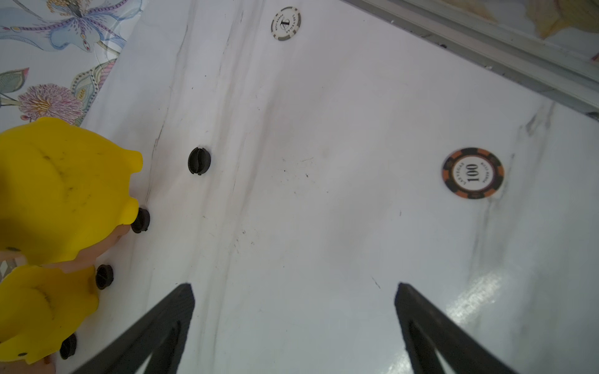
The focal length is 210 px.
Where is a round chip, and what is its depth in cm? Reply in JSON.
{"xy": [285, 24], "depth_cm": 26.6}
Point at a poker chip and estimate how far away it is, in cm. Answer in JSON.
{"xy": [473, 172], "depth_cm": 17.5}
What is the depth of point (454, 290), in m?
0.171
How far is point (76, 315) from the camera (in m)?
0.305
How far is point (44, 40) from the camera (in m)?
0.369
